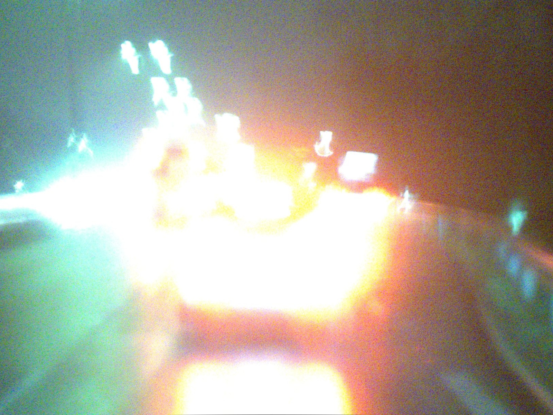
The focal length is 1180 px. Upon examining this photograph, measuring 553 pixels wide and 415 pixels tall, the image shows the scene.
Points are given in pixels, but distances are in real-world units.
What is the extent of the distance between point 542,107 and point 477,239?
12.2 ft

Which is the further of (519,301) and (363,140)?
(363,140)

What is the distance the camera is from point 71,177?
152ft

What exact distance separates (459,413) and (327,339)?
11.1ft

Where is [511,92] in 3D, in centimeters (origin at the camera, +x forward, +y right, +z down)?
(2974, 587, -287)

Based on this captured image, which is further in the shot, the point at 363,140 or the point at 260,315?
the point at 363,140

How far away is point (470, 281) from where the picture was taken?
1952cm

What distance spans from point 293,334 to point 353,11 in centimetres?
4385

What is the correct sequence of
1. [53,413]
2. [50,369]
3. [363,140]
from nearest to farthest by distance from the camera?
1. [53,413]
2. [50,369]
3. [363,140]

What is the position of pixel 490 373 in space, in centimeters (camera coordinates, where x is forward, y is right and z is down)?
(982, 177, 137)

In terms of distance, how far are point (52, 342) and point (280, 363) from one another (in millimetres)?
2383

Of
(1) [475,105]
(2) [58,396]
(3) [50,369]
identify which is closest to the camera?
(2) [58,396]

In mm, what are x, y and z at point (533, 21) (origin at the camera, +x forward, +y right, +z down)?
(29325, 6354, -4570)

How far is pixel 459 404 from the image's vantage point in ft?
28.4

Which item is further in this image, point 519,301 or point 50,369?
point 519,301

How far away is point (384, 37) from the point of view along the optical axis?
54328 millimetres

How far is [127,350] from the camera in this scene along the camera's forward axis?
36.2 ft

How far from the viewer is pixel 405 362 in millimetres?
10559

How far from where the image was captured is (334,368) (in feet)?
37.4

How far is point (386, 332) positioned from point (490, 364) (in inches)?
85.0

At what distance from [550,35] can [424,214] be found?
1691 cm

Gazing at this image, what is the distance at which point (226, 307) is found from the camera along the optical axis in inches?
449

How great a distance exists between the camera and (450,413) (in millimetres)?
8219
